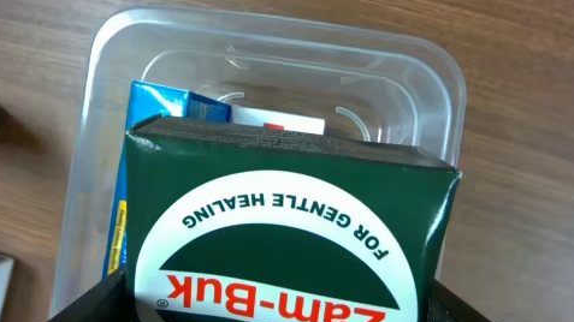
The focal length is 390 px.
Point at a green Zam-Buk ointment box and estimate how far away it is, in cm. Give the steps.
Pixel: (287, 224)
Edges: (128, 228), (435, 265)
Apparent size = √((435 − 128)² + (265 − 228)²) = 309 px
True size ≈ 5.8 cm
Distance from the camera = focal length × true size / apparent size = 390 × 5.8 / 309 = 7.3 cm
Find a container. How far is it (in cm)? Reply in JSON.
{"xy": [370, 79], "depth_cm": 22.7}
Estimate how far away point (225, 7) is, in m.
0.236
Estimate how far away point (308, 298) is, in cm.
7.4
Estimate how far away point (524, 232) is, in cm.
21.8
